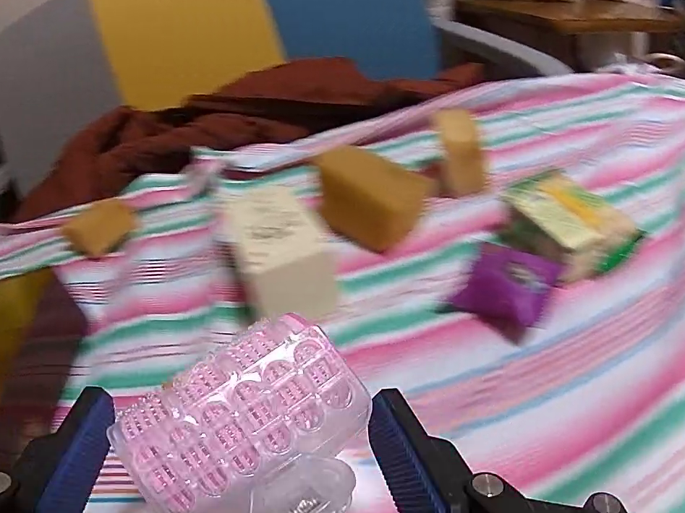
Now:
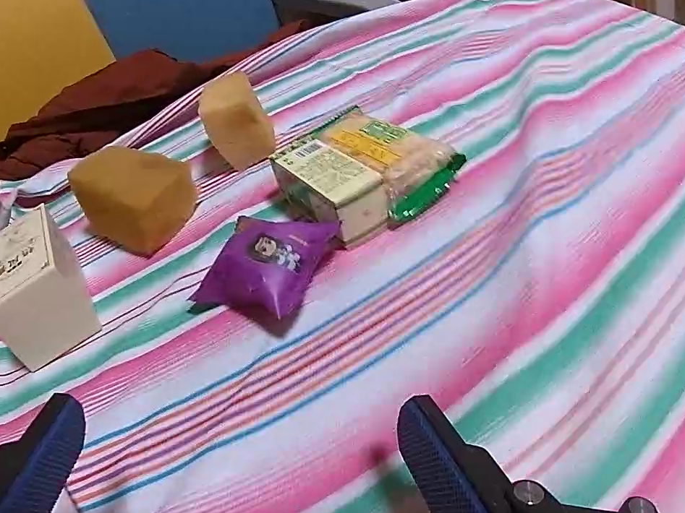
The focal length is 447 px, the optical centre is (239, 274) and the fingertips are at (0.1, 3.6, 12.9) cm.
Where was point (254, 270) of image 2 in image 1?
[510, 289]
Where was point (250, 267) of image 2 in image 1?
[507, 285]
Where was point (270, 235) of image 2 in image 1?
[518, 262]
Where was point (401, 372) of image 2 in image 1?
[602, 391]
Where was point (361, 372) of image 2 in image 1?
[577, 385]
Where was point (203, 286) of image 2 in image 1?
[463, 293]
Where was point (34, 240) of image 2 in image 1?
[292, 215]
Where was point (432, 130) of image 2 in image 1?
[614, 203]
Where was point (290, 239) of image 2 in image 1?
[534, 270]
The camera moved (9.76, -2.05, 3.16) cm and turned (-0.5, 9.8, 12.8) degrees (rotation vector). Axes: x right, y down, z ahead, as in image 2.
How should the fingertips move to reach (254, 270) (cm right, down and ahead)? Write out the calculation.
In image 1: (510, 289)
Lens distortion: too large to triangulate
Estimated depth ≈ 19.5 cm
Right of the camera = (x - centre x) * depth / focal length = (254 - 239) * 19.5 / 447 = 0.7 cm
Down from the camera = (y - centre y) * depth / focal length = (270 - 274) * 19.5 / 447 = -0.2 cm
From the fingertips = (right, down, depth) - fingertips = (0.7, -0.2, 19.5) - (0.1, 3.6, 12.9) = (0.6, -3.8, 6.6) cm
Between the fingers? no
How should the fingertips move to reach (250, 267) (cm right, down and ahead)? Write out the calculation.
In image 1: (507, 285)
Lens distortion: too large to triangulate
Estimated depth ≈ 19.6 cm
Right of the camera = (x - centre x) * depth / focal length = (250 - 239) * 19.6 / 447 = 0.5 cm
Down from the camera = (y - centre y) * depth / focal length = (267 - 274) * 19.6 / 447 = -0.3 cm
From the fingertips = (right, down, depth) - fingertips = (0.5, -0.3, 19.6) - (0.1, 3.6, 12.9) = (0.4, -3.9, 6.7) cm
Between the fingers? no
